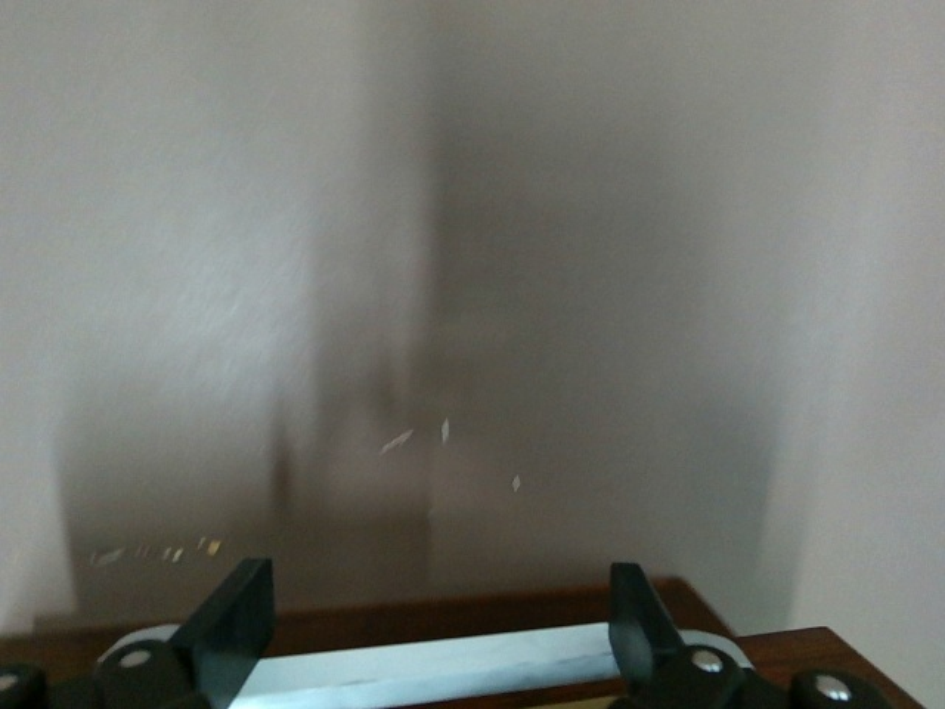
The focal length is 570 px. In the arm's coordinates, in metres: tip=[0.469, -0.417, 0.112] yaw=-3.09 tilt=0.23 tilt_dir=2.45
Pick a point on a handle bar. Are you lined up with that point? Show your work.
Handle bar: at (442, 668)
Going straight down, the gripper lands at: (414, 432)
Error right in the image ≈ 0.000 m
Error up in the image ≈ -0.037 m
Image right, in the arm's axes = (cos(yaw), sin(yaw)) = (cos(-3.09), sin(-3.09)) = (-0.999, -0.052)
Image up, in the arm's axes = (-sin(yaw), cos(yaw)) = (0.052, -0.999)
Move = error right * image right + error up * image up = 0.000 * (-0.999, -0.052) + (-0.037) * (0.052, -0.999) = (-0.002, 0.037) m
New position = tip + move = (0.469, -0.417) + (-0.002, 0.037) = (0.467, -0.380) m
Distance to move = sqrt((-0.002)^2 + 0.037^2) = 0.037 m
Lined up (within 0.02 m)? 0.037 >= 0.02, so no
